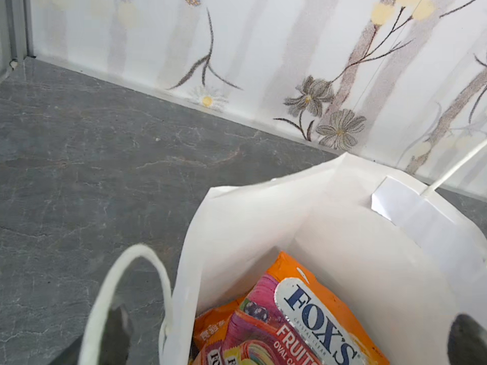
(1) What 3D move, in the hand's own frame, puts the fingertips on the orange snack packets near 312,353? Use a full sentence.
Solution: Move the gripper 2.2 cm to the right, 20.1 cm down and 12.0 cm forward.
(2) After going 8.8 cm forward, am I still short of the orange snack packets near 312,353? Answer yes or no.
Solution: yes
